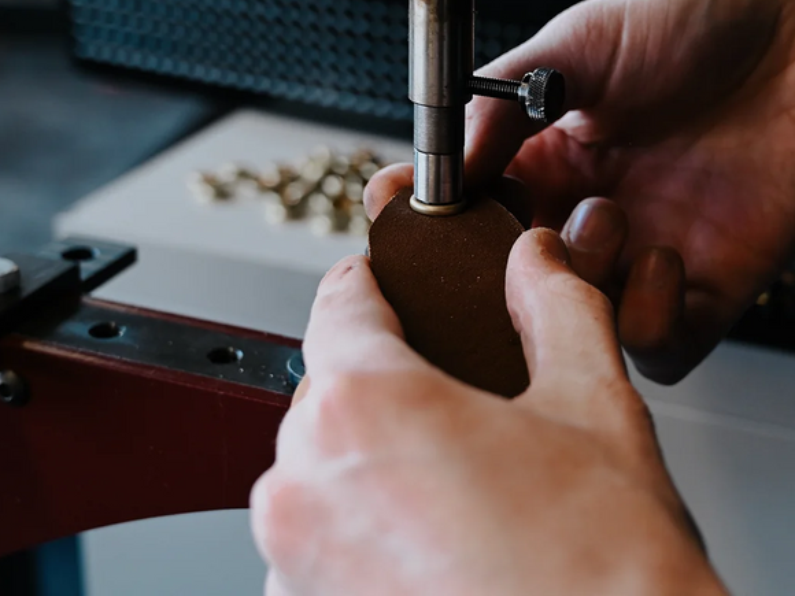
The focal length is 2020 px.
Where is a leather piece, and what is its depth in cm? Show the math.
Pixel: (453, 289)
Opposite edges: (405, 189), (506, 396)
Apparent span = √((506 − 405)² + (396 − 189)²) = 230 px
Actual span ≈ 7.5 cm
Depth = focal length × actual span / apparent span = 2020 × 7.5 / 230 = 65.9 cm
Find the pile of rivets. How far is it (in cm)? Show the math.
Pixel: (299, 189)
Opposite edges: (188, 184), (361, 191)
Apparent span = √((361 − 188)² + (191 − 184)²) = 173 px
Actual span ≈ 8.7 cm
Depth = focal length × actual span / apparent span = 2020 × 8.7 / 173 = 101.6 cm
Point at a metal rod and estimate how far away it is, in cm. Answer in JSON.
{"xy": [440, 40], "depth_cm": 64.8}
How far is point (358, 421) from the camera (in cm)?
58.1
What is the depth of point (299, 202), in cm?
100.1
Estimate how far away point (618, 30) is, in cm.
81.2
